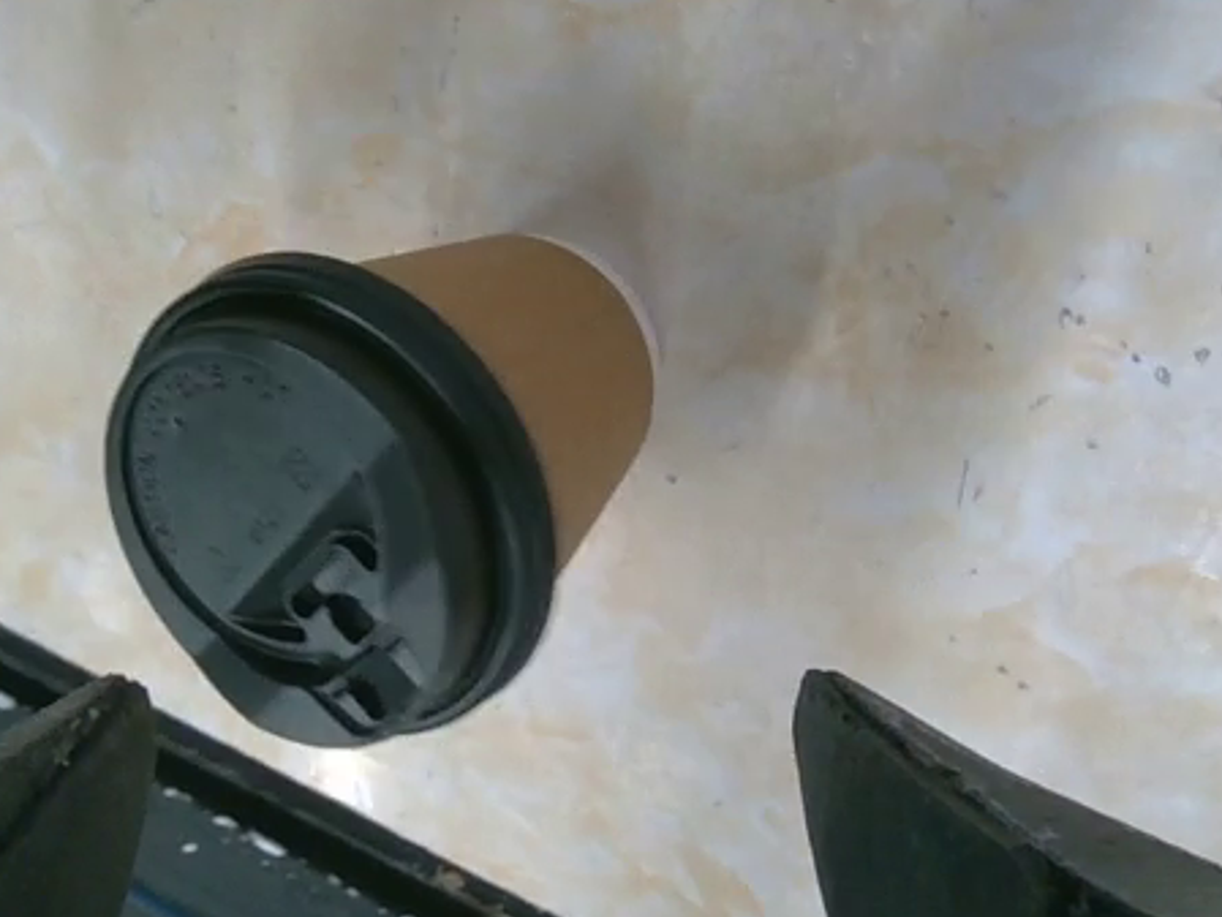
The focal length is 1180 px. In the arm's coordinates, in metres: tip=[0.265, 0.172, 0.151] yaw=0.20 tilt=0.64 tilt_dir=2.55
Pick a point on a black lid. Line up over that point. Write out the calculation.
Black lid: at (330, 510)
Spot straight below the gripper: (768, 395)
Offset right in the picture ≈ -0.044 m
Offset up in the picture ≈ 0.004 m
Picture right, in the arm's axes = (cos(yaw), sin(yaw)) = (cos(0.20), sin(0.20)) = (0.980, 0.199)
Picture up, in the arm's axes = (-sin(yaw), cos(yaw)) = (-0.199, 0.980)
Move = offset right · picture right + offset up · picture up = -0.044 · (0.980, 0.199) + 0.004 · (-0.199, 0.980) = (-0.044, -0.005) m
Target = tip + move = (0.265, 0.172) + (-0.044, -0.005) = (0.221, 0.167) m
Distance to move = √((-0.044)² + (-0.005)²) = 0.044 m
Already lined up (within 0.02 m)? 0.044 ≥ 0.02, so no
